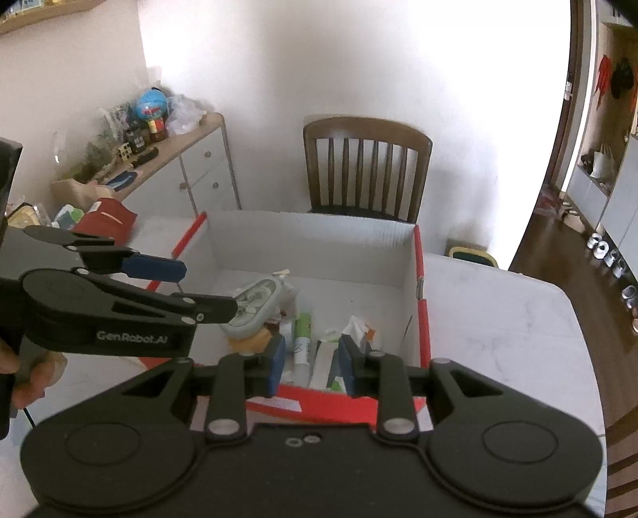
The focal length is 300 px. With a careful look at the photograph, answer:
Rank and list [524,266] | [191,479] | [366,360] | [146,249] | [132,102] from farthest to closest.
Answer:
1. [524,266]
2. [132,102]
3. [146,249]
4. [366,360]
5. [191,479]

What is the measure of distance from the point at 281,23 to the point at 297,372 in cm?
102.9

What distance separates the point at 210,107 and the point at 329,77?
491 millimetres

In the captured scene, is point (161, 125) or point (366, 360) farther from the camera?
point (161, 125)

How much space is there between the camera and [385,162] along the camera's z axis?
0.996 m

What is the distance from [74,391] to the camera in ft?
0.939

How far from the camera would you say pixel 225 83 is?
92.3 centimetres

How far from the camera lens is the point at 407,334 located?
294 mm

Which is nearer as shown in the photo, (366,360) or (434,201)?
(366,360)

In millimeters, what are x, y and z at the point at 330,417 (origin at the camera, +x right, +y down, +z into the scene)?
(15, 131, 243)

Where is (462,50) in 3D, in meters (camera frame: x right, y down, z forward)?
(0.470, -0.697, 0.650)

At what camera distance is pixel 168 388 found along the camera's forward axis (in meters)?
0.069

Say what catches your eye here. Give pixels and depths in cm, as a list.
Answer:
- pale green correction tape dispenser (255, 305): 30.7 cm
- brown wooden chair (365, 171): 105.0 cm
- white marble table (499, 319): 34.6 cm

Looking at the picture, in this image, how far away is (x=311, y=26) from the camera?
72.2 centimetres

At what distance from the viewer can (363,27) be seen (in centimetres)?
68.9

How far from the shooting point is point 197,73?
903mm

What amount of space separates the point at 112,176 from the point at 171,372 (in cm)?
92.4

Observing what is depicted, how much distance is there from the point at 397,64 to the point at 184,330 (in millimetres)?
993
